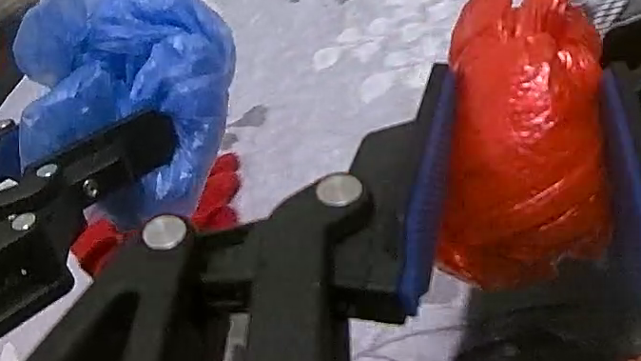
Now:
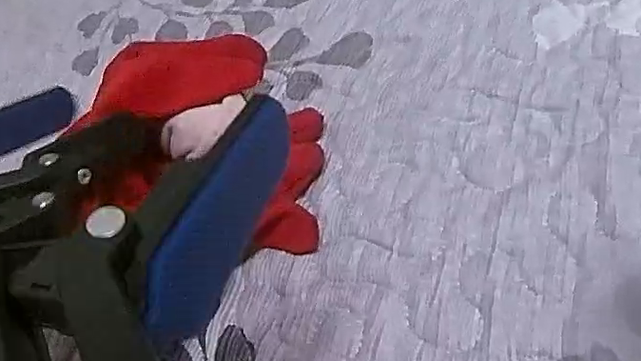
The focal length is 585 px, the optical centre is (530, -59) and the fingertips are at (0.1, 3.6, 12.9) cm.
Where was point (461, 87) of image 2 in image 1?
[319, 129]
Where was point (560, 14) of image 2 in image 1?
[377, 79]
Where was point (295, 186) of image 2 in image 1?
[221, 197]
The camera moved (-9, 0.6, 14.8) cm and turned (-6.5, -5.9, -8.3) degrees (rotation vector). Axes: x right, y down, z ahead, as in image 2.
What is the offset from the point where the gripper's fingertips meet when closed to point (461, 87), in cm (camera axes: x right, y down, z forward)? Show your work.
Same point in image 1: (319, 129)
Lens distortion: too large to triangulate
Depth by eye ≈ 24.3 cm
Right of the camera = (x − centre x) × depth / focal length = (461 − 530) × 24.3 / 585 = -2.9 cm
Down from the camera = (y − centre y) × depth / focal length = (87 − (-59)) × 24.3 / 585 = 6.1 cm
Offset = (right, down, depth) − fingertips = (-2.9, 6.1, 24.3) − (0.1, 3.6, 12.9) = (-3.0, 2.5, 11.4) cm
Between the fingers? no
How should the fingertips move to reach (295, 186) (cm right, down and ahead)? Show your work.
Same point in image 1: (221, 197)
Lens distortion: too large to triangulate
Depth by eye ≈ 19.8 cm
Right of the camera ≈ -9.1 cm
Down from the camera ≈ 9.4 cm
Offset = (right, down, depth) − fingertips = (-9.1, 9.4, 19.8) − (0.1, 3.6, 12.9) = (-9.2, 5.8, 6.9) cm
Between the fingers? no
